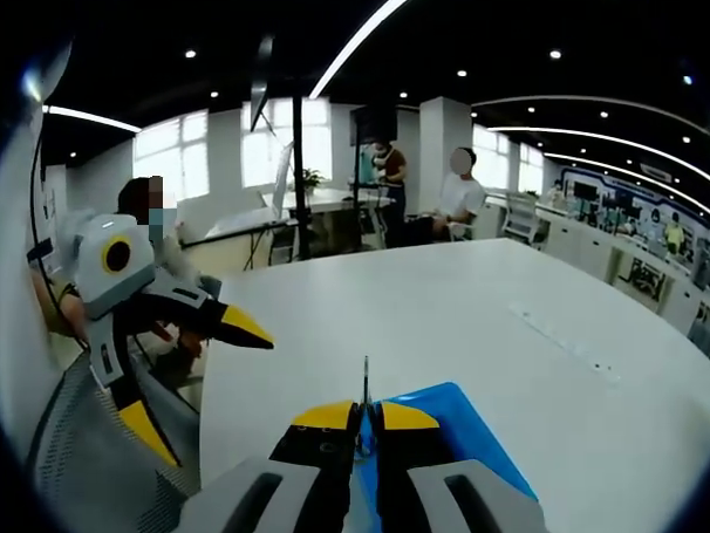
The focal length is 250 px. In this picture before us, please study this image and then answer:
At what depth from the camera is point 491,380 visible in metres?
0.28

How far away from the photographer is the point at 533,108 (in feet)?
8.84

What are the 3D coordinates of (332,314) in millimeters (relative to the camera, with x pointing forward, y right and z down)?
(449, -42, 88)

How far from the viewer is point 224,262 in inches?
113.83

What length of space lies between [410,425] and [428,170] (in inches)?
161.60

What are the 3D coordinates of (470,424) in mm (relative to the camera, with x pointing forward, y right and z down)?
(183, 110, 150)

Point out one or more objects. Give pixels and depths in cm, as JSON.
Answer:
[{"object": "container", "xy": [477, 446], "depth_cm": 16.6}]

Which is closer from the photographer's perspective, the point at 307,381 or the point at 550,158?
the point at 307,381

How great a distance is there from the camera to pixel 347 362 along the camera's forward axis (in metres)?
0.33

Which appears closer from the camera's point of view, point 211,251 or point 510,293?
point 510,293

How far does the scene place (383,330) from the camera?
1.311 feet

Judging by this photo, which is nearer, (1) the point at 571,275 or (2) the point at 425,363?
(2) the point at 425,363

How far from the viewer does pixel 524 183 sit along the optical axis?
15.885 feet

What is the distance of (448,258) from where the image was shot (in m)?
0.73

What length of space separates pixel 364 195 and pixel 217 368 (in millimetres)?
2169

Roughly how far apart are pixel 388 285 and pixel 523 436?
16.50 inches

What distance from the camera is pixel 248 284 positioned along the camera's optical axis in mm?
573

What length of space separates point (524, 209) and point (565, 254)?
27.66 inches
